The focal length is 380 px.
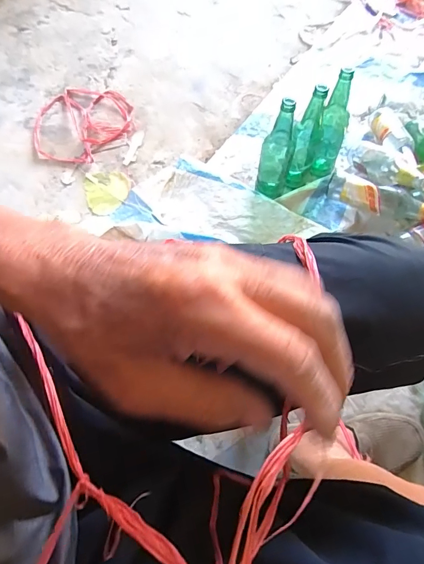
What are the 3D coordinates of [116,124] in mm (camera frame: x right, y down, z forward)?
(-256, -425, 992)

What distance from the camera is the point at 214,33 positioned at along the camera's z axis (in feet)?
3.74

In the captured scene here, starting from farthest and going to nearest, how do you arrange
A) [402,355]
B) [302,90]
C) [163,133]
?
1. [302,90]
2. [163,133]
3. [402,355]

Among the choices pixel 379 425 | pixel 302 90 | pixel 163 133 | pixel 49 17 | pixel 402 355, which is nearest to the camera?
pixel 402 355

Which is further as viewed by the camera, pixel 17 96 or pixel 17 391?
pixel 17 96

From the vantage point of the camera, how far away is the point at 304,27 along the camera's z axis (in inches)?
46.66

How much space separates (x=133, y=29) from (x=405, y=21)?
90.6 centimetres

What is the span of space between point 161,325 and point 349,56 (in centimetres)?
129.7

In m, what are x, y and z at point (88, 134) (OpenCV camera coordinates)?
(-0.325, -0.387, 0.966)

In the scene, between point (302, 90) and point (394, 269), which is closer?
point (394, 269)

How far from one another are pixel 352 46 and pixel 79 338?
1348mm

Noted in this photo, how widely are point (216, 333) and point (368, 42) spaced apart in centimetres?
137.3

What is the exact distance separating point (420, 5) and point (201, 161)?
3.313ft

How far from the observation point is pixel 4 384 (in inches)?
10.38

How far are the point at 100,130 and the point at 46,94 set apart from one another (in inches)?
9.42

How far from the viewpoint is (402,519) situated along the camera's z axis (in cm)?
26.5

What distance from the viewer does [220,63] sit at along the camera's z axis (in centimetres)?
107.2

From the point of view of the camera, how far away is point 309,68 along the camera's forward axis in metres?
1.10

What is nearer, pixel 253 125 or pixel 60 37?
pixel 253 125

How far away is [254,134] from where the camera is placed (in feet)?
3.22

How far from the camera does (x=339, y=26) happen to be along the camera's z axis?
1.18m

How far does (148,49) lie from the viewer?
3.652 ft

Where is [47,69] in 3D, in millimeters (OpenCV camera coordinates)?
(-499, -648, 1112)
